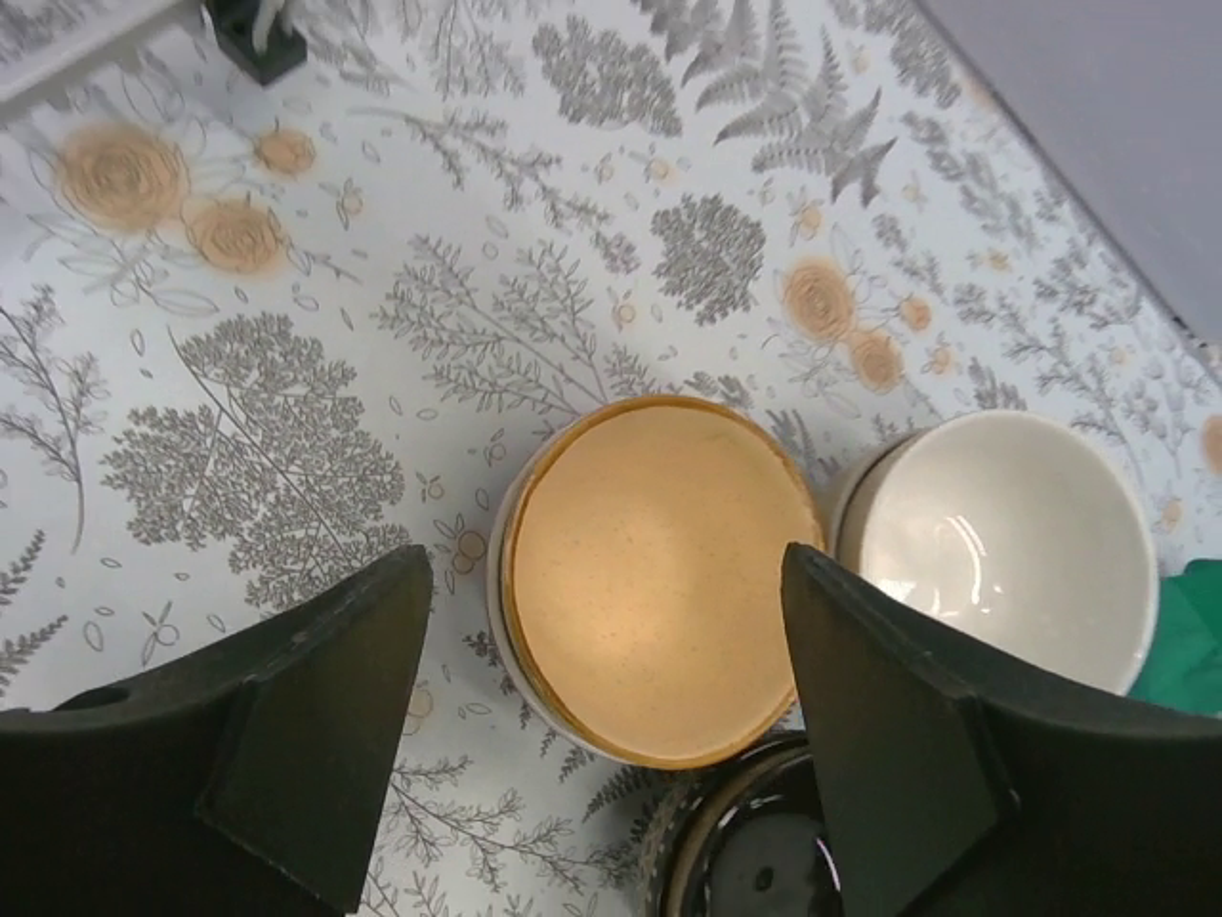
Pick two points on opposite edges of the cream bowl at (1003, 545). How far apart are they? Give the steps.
Physical size ~ 11.3 cm
Edges: (862, 460), (1158, 595)
Size in pixels = sqrt((1158 - 862)**2 + (595 - 460)**2) = 325 px
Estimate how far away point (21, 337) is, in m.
0.24
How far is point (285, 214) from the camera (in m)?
0.28
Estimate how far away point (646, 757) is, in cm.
21.3
